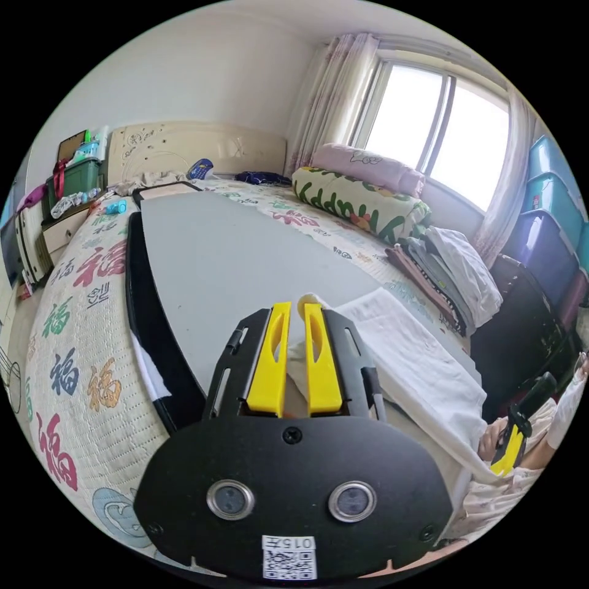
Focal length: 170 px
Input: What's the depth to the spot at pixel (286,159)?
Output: Close to 284.6 cm.
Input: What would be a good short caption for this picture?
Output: Gripper handling white cloth on a bed
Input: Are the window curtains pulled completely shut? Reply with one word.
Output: No
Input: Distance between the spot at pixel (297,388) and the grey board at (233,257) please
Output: approx 48.7 cm
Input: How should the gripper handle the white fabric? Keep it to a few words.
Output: Pinch an edge and move gently
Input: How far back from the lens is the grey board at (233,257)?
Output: Close to 58.6 cm.
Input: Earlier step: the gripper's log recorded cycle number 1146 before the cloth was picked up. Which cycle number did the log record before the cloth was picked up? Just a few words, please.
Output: Cycle number 1146
